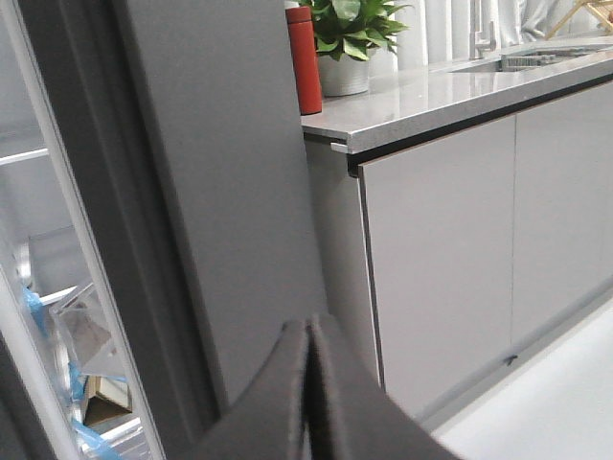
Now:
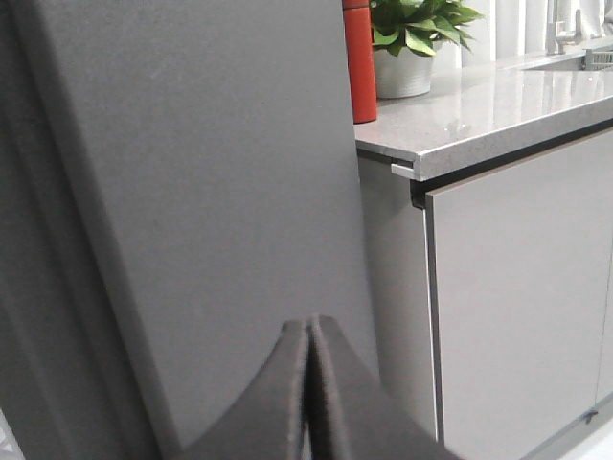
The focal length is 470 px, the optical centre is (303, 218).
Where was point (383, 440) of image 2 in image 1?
on the gripper
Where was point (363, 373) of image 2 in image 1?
on the gripper
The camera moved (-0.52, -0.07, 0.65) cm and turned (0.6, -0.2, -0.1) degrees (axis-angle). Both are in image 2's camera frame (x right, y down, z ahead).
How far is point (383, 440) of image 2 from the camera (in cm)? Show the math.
In image 1: it moves with the camera, so can't triangulate
Depth ~ 6.6 cm
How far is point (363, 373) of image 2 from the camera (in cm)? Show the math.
In image 1: it moves with the camera, so can't triangulate
Depth ~ 8.6 cm
